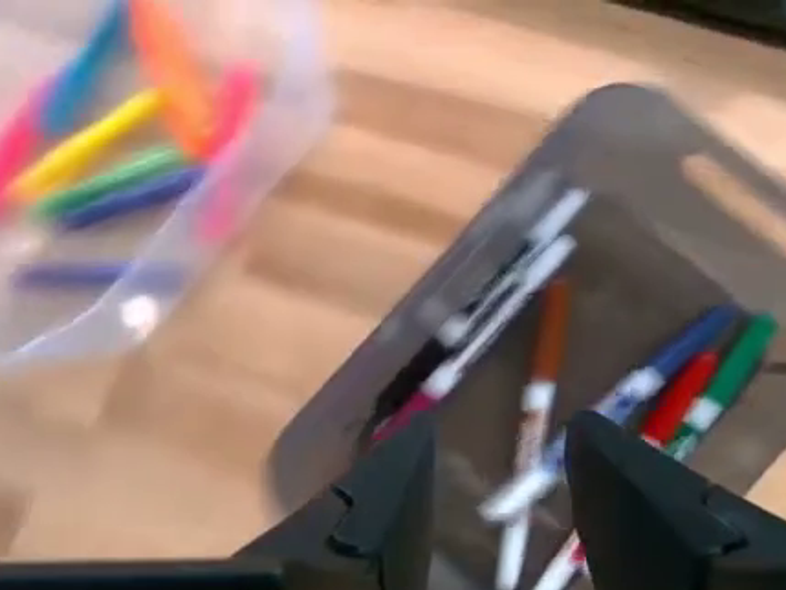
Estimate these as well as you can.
Between the red marker near <665, 418> and the purple marker near <160, 189>, my fingertips are closest to the red marker.
Between the blue marker near <642, 383> and the pink marker near <13, 147>, my fingertips are closest to the blue marker.
